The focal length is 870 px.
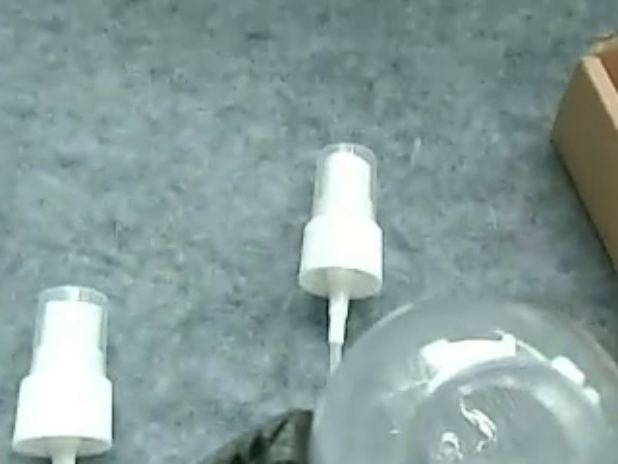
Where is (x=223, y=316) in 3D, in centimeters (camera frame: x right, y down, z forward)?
(-2.4, 2.3, 24.4)

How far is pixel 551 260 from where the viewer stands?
252 mm

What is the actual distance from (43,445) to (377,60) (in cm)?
15.4

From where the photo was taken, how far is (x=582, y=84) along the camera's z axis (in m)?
0.238

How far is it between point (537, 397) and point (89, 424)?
5.39 inches

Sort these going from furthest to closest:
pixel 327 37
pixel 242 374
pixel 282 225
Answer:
pixel 327 37, pixel 282 225, pixel 242 374

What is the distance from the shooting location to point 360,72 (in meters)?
0.282

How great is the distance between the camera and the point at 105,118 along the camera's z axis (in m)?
0.273

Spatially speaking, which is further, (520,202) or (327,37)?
(327,37)

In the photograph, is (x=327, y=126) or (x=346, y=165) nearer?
(x=346, y=165)

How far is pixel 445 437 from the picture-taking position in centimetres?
10.8

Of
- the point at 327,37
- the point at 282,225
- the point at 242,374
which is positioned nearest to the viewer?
the point at 242,374

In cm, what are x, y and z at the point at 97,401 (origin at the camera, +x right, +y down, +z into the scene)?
(-5.1, 4.1, 21.8)

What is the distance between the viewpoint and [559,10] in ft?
0.970

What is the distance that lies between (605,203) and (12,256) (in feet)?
0.549

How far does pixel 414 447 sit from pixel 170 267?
15.2 cm

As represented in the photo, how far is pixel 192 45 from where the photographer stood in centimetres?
28.6

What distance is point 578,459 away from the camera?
0.104 meters

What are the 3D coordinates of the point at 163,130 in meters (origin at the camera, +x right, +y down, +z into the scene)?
(-0.044, -0.031, 0.271)

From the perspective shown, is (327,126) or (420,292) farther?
(327,126)

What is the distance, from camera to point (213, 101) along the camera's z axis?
0.907 ft

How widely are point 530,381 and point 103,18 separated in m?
0.223
